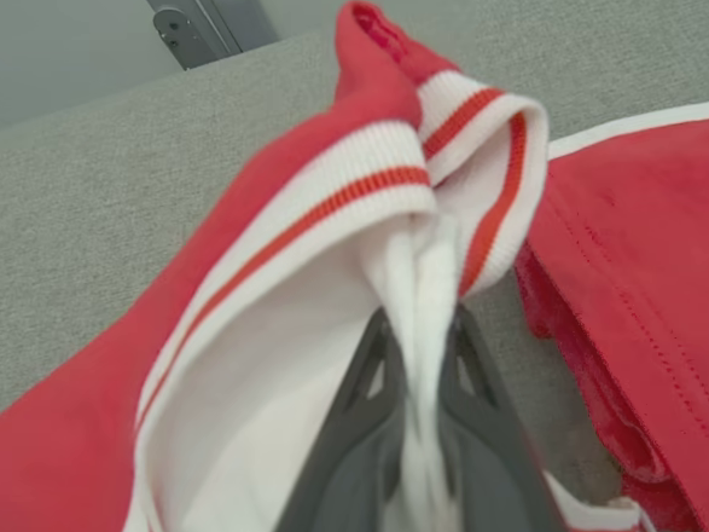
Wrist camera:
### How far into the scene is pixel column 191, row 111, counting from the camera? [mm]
330

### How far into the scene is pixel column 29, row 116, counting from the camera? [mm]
697

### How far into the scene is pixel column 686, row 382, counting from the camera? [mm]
141

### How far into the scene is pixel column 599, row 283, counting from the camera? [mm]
162

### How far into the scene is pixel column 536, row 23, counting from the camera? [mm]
299

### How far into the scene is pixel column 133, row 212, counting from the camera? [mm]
293

